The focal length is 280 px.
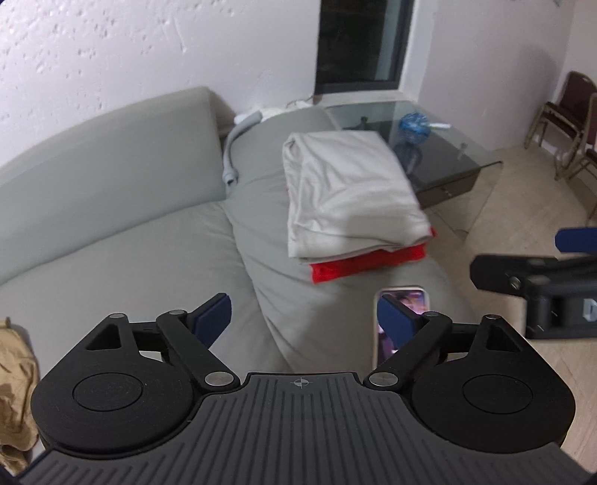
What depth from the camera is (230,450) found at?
3.9cm

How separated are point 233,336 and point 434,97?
125.3cm

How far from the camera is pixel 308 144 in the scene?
0.499m

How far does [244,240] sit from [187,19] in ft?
1.835

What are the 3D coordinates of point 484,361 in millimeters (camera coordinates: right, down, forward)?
(52, 36, 61)

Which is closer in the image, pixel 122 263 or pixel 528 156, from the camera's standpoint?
pixel 122 263

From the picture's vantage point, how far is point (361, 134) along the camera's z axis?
0.533 metres

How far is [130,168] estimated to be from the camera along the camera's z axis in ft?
1.738

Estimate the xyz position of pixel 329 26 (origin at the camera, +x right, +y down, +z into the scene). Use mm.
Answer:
(89, -724, 754)

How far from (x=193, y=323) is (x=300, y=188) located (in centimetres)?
36.8

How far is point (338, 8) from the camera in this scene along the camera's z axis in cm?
71.1

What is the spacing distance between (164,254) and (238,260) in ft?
0.511

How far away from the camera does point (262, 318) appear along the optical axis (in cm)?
45.4

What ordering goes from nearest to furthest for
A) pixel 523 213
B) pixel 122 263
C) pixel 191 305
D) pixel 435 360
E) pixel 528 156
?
pixel 435 360 → pixel 191 305 → pixel 122 263 → pixel 523 213 → pixel 528 156

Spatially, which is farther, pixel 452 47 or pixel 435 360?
pixel 452 47

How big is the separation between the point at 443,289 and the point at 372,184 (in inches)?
8.45

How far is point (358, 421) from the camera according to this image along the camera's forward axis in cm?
4.8

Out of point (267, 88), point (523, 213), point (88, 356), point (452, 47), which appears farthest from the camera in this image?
point (523, 213)

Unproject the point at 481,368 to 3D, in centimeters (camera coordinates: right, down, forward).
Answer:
(4.9, 3.6, 5.8)

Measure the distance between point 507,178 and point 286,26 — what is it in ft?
5.515

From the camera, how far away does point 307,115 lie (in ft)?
2.152

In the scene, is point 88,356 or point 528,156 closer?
point 88,356

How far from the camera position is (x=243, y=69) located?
64.0cm
